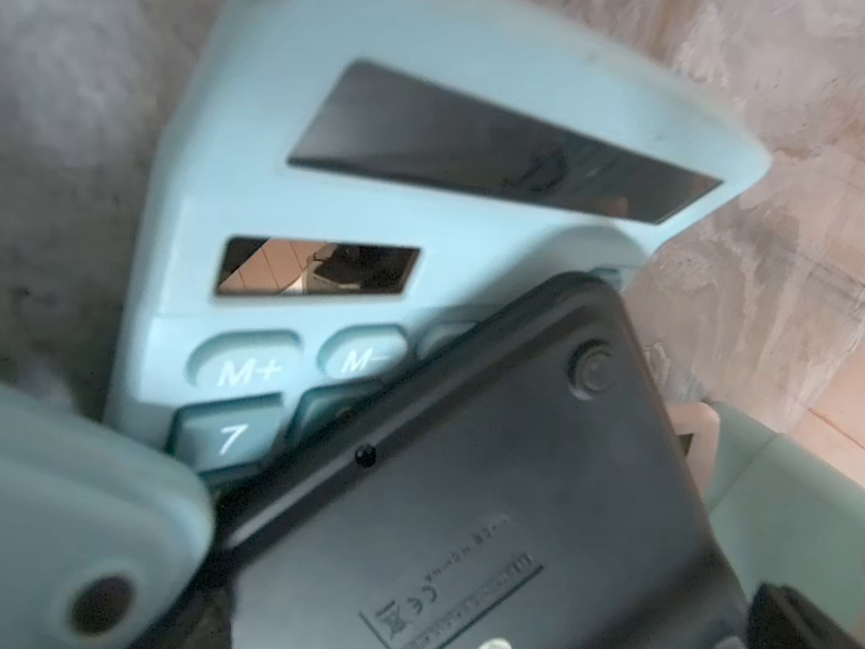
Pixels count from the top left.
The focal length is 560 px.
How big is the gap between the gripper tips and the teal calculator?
2.7 in

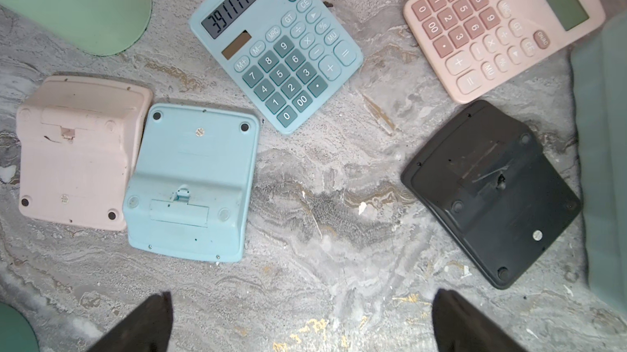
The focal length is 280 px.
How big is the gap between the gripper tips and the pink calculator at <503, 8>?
12.6 in

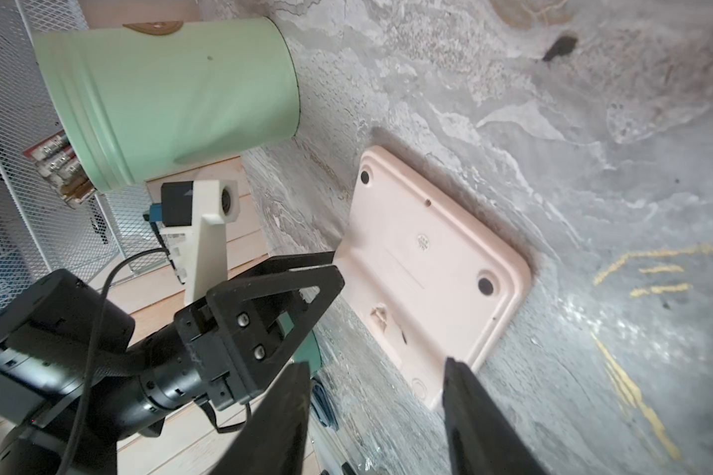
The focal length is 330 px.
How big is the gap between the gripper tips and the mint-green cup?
8.9 in

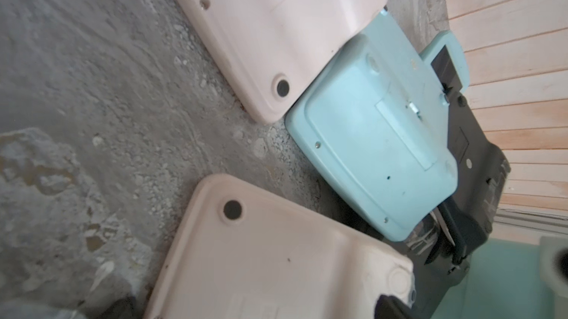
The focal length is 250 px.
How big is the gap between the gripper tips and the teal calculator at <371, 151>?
4.1 in

